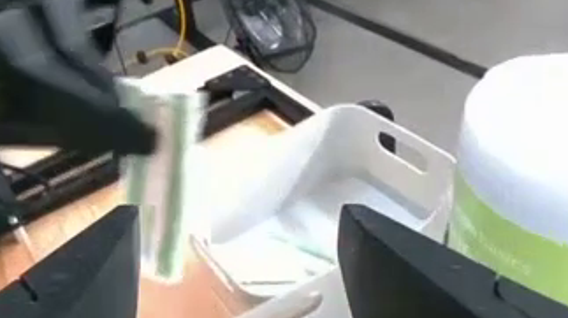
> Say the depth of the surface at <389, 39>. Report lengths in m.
About 2.49 m.
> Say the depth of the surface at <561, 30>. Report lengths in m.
About 2.40 m.
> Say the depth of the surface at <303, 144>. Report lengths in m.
About 0.52 m.
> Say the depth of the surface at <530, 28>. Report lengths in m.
About 2.44 m.
